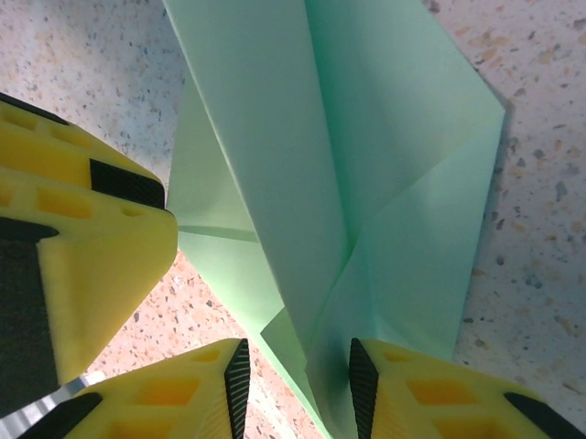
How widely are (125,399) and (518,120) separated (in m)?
0.10

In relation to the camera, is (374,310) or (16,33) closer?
(374,310)

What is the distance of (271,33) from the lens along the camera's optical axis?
0.08 meters

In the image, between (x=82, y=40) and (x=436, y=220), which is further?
(x=82, y=40)

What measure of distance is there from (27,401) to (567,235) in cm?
12.2

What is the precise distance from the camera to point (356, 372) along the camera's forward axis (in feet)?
0.28

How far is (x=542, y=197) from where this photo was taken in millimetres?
85

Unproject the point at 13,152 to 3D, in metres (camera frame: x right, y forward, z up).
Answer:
(-0.069, 0.087, 0.017)

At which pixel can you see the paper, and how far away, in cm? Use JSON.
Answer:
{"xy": [366, 137], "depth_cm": 10.3}

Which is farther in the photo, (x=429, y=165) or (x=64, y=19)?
(x=64, y=19)

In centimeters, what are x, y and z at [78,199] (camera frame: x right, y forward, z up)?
(-4.6, 7.5, 0.5)

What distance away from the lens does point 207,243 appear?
125 mm

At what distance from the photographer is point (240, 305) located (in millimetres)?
127

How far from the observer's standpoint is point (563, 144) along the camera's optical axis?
0.269ft

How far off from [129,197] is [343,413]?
0.09 m

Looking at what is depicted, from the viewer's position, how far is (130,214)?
0.08 metres

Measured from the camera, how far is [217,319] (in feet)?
0.47

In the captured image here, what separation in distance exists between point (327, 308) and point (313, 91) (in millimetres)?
58
